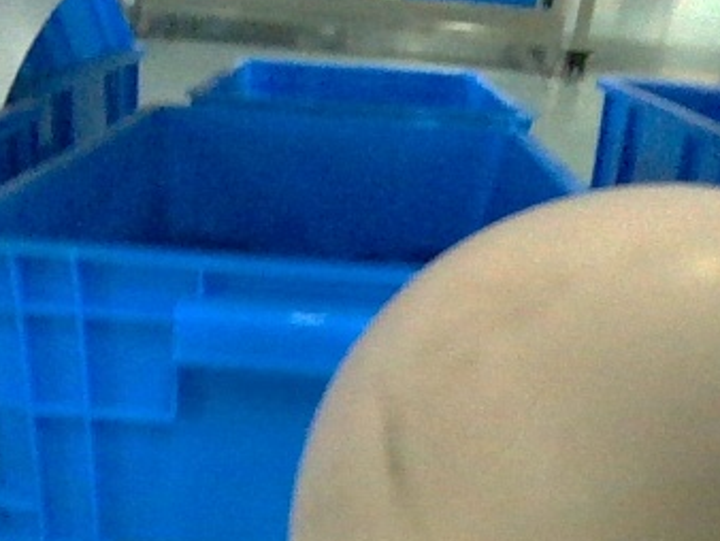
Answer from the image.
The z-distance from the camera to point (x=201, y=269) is 0.349 m.
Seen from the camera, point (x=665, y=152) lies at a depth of 0.985 m.
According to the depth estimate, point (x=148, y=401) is 0.377 m from the camera.
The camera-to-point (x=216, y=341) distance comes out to 0.353 m.
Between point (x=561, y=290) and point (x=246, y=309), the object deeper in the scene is point (x=246, y=309).
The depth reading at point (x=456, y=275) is 0.078 m.
